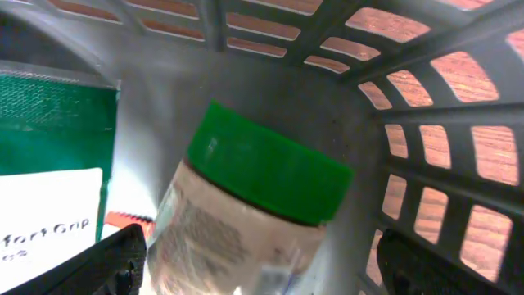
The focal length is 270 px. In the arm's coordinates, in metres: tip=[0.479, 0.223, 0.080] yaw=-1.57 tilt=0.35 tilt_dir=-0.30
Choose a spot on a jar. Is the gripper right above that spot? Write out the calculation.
Jar: pixel (237, 238)
Where the gripper would land: (260, 242)
Error right in the image ≈ -0.008 m
Error up in the image ≈ 0.005 m
Image right, in the arm's axes = (cos(yaw), sin(yaw)) = (cos(-1.57), sin(-1.57)) = (0.001, -1.000)
Image up, in the arm's axes = (-sin(yaw), cos(yaw)) = (1.000, 0.001)
Move = error right · image right + error up · image up = -0.008 · (0.001, -1.000) + 0.005 · (1.000, 0.001) = (0.005, 0.008) m
New position = tip + move = (0.479, 0.223) + (0.005, 0.008) = (0.484, 0.231) m
Distance to move = √(0.005² + 0.008²) = 0.009 m
Lined up (within 0.02 m)? 0.009 < 0.02, so yes
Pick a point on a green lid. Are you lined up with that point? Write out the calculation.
Green lid: pixel (267, 164)
Where the gripper would land: (260, 242)
Error right in the image ≈ 0.002 m
Error up in the image ≈ 0.029 m
Image right, in the arm's axes = (cos(yaw), sin(yaw)) = (cos(-1.57), sin(-1.57)) = (0.001, -1.000)
Image up, in the arm's axes = (-sin(yaw), cos(yaw)) = (1.000, 0.001)
Move = error right · image right + error up · image up = 0.002 · (0.001, -1.000) + 0.029 · (1.000, 0.001) = (0.029, -0.002) m
New position = tip + move = (0.479, 0.223) + (0.029, -0.002) = (0.508, 0.221) m
Distance to move = √(0.029² + (-0.002)²) = 0.029 m
Lined up (within 0.02 m)? 0.029 ≥ 0.02, so no
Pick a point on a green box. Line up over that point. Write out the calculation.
Green box: pixel (53, 130)
Where the gripper would land: (260, 242)
Error right in the image ≈ -0.089 m
Error up in the image ≈ 0.037 m
Image right, in the arm's axes = (cos(yaw), sin(yaw)) = (cos(-1.57), sin(-1.57)) = (0.001, -1.000)
Image up, in the arm's axes = (-sin(yaw), cos(yaw)) = (1.000, 0.001)
Move = error right · image right + error up · image up = -0.089 · (0.001, -1.000) + 0.037 · (1.000, 0.001) = (0.037, 0.089) m
New position = tip + move = (0.479, 0.223) + (0.037, 0.089) = (0.516, 0.312) m
Distance to move = √(0.037² + 0.089²) = 0.096 m
Lined up before moving (within 0.02 m)? 0.096 ≥ 0.02, so no
